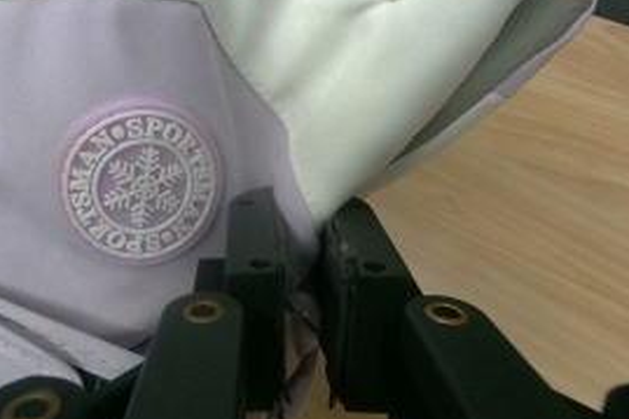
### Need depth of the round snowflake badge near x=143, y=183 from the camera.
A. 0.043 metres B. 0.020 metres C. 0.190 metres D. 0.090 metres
D

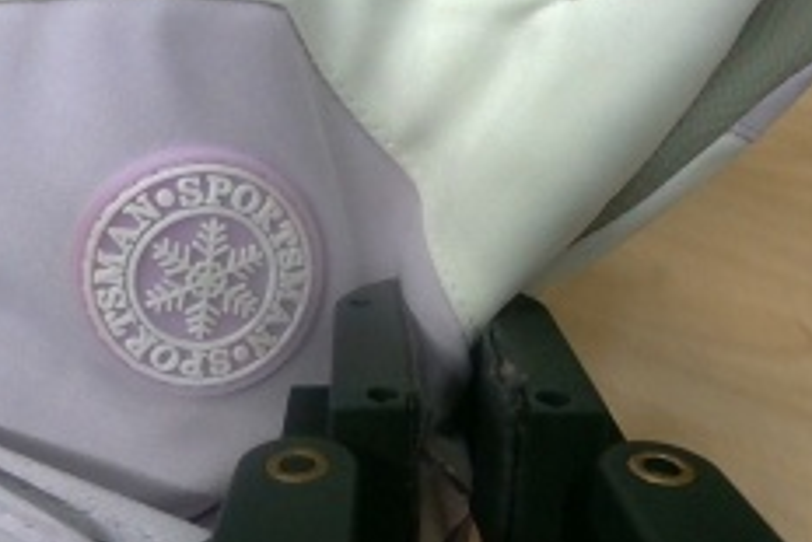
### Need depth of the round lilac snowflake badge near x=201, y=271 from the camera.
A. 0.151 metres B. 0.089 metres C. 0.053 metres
B

